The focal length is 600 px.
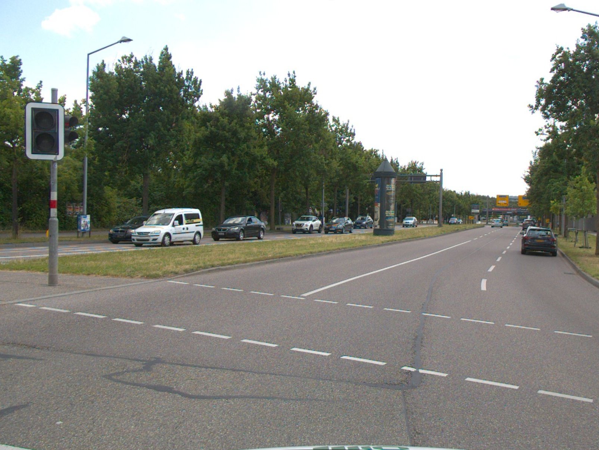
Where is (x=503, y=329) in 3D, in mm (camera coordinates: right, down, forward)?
(3007, 1468, 8796)

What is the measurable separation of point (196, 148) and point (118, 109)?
1101cm

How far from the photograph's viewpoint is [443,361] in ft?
22.1

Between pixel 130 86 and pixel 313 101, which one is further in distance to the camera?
pixel 313 101

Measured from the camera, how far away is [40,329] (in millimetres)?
7405

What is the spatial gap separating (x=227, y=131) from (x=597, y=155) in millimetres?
27273

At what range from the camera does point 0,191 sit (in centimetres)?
3464

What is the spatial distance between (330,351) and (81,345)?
108 inches

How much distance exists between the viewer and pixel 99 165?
3608cm

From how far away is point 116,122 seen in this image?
37.0 metres

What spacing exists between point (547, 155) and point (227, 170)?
3035 centimetres

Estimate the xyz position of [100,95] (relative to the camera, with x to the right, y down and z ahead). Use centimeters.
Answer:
(-1143, -711, 3541)

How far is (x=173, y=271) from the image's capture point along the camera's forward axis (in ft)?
45.0

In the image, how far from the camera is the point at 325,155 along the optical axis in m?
57.2

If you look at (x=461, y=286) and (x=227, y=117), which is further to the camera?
(x=227, y=117)

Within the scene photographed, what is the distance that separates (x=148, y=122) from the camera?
126 feet

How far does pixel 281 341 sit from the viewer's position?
24.4ft

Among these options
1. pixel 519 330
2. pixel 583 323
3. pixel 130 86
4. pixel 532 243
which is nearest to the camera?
pixel 519 330

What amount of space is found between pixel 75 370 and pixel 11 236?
25.8 meters

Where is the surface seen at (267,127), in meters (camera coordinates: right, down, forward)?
(-2.90, -8.44, 55.32)

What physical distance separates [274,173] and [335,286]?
44.1 metres

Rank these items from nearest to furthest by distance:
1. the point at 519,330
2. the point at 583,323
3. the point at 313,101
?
the point at 519,330, the point at 583,323, the point at 313,101

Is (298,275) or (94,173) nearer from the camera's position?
(298,275)
